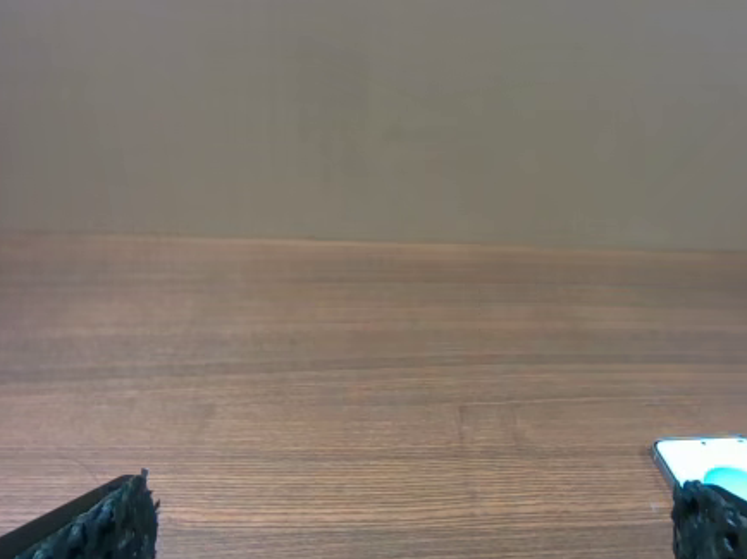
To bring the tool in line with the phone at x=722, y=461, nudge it right.
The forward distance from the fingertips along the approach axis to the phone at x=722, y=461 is 20 cm.
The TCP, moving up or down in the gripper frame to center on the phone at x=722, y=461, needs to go 16 cm down.
